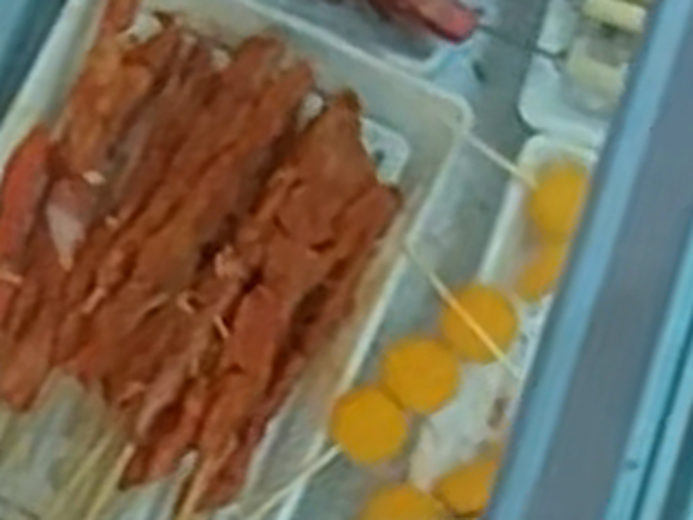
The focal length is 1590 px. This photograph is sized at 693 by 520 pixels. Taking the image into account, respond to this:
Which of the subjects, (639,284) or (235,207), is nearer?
(639,284)

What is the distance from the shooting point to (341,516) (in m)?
0.771

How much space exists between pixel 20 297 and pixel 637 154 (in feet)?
1.117

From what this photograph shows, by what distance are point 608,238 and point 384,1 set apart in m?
0.329

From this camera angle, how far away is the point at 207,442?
73.1 centimetres

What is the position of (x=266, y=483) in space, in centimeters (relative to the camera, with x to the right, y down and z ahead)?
(-3.7, 10.3, 73.7)

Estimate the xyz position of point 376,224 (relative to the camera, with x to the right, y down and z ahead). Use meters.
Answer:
(0.014, -0.017, 0.779)

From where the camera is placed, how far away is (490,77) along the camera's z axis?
0.847 m

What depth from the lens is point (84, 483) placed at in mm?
740

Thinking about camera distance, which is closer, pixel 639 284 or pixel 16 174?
pixel 639 284

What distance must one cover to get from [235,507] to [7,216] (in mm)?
176

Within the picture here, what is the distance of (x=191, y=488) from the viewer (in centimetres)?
74.0

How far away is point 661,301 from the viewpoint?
1.585 ft

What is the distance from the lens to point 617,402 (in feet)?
1.583

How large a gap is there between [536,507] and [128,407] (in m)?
0.290

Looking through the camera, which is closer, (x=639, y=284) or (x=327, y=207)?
(x=639, y=284)

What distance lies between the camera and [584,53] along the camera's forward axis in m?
0.807

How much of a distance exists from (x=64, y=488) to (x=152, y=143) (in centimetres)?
17.1

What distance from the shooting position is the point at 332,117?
774 millimetres

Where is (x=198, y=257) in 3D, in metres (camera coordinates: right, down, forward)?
(-0.070, -0.001, 0.757)

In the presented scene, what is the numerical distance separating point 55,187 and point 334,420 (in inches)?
6.76
